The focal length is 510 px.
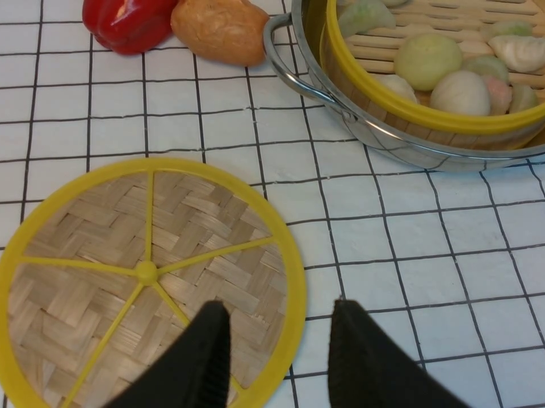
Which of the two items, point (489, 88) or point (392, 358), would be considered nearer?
point (392, 358)

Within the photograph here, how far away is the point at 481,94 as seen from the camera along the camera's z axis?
15.53 inches

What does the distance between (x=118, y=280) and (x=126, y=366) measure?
0.184 ft

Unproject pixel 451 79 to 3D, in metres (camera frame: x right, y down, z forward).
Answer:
(0.140, -0.098, 0.405)

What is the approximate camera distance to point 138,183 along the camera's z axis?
39.3 centimetres

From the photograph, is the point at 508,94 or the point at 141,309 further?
the point at 508,94

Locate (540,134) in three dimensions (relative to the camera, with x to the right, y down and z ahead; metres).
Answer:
(0.217, -0.056, 0.418)

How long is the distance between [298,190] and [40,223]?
0.20 m

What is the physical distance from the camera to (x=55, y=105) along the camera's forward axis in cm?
44.6

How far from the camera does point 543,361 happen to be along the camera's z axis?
14.67 inches

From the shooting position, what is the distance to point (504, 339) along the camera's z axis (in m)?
0.38

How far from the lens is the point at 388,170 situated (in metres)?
0.44

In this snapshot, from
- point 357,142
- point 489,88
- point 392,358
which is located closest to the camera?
point 392,358

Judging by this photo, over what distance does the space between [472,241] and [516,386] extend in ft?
0.37

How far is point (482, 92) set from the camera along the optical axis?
0.40m

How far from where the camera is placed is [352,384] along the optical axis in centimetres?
9.4

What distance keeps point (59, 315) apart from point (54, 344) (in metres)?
0.02

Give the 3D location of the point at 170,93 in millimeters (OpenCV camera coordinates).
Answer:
(-92, -100, 464)

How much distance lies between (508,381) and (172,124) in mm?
331

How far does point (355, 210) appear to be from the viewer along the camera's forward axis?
0.42m

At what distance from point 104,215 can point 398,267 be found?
225mm

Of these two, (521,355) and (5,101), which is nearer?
(521,355)

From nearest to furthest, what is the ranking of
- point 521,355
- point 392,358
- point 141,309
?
point 392,358, point 141,309, point 521,355
